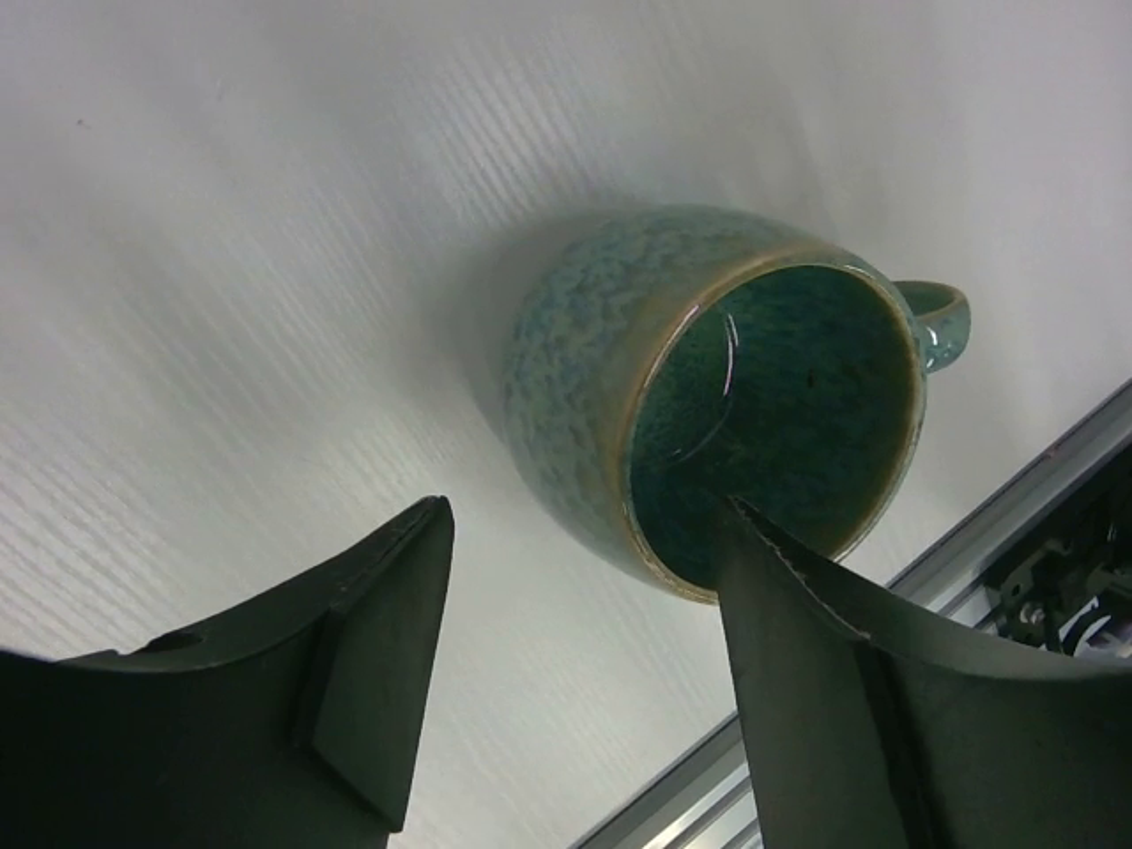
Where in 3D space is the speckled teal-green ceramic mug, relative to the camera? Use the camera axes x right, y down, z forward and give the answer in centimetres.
(4.2, -2.4, 23.3)

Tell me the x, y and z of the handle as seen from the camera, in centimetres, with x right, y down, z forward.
(10.7, -3.4, 20.0)

